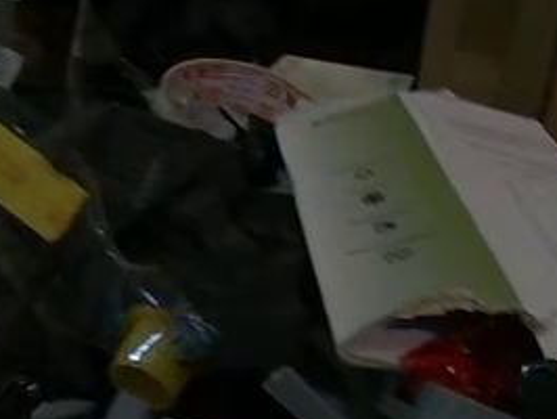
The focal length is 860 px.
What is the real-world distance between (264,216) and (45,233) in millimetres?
73

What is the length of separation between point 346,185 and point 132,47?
0.224 meters

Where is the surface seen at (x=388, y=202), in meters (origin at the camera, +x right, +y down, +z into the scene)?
(0.032, -0.002, 0.264)

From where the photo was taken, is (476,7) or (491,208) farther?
(476,7)

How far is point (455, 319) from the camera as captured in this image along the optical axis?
0.749ft

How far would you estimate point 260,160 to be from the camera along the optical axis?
333 millimetres

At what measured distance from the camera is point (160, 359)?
0.794 ft

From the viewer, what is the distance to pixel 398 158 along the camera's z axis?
0.283 m

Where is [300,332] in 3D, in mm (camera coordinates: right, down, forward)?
(6, 33, 233)

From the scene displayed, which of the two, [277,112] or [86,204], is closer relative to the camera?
[86,204]

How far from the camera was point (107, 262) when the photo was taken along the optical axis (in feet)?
0.809

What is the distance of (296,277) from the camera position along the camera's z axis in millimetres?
247

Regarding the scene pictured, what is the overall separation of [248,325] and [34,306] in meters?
0.063

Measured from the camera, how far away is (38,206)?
0.242 meters

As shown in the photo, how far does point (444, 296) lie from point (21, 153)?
124 millimetres

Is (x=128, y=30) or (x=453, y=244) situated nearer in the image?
(x=453, y=244)

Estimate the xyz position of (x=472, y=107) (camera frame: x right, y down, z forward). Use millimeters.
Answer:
(68, -36, 317)

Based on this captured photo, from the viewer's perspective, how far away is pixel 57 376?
24.5 cm

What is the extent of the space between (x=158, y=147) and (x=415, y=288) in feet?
0.292

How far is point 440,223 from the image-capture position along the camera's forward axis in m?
0.249

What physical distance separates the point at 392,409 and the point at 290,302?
43mm
